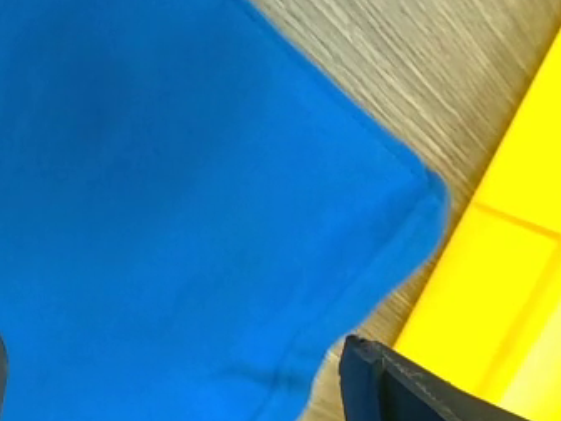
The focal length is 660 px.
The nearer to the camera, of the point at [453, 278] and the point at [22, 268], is the point at [22, 268].
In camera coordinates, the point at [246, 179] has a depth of 8.5 inches.
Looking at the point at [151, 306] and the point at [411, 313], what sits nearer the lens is the point at [151, 306].
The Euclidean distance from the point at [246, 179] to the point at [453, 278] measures 3.9 inches.
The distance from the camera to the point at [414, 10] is 9.2 inches.
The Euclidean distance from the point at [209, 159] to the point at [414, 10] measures 3.4 inches.
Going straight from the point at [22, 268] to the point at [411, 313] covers 6.5 inches.
